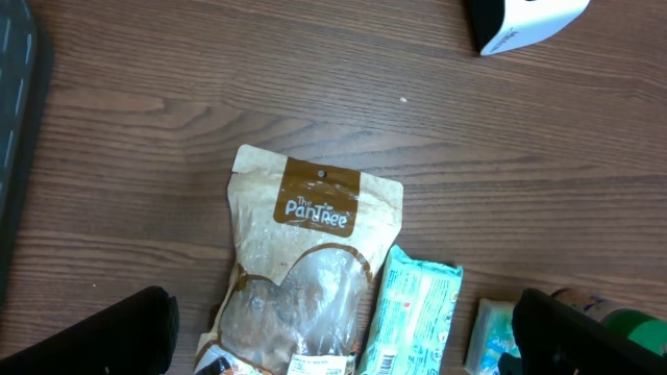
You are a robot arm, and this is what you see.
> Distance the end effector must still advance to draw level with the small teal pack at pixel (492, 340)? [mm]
155 mm.
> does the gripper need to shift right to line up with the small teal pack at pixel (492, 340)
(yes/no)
Yes.
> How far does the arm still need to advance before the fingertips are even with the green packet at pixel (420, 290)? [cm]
16.2 cm.
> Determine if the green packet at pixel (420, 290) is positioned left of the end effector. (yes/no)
No.
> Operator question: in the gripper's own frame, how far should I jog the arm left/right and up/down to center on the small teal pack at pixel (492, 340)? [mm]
Right: 152 mm, then down: 201 mm.
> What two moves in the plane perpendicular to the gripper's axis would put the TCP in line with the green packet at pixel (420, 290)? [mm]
Right: 77 mm, then down: 144 mm.
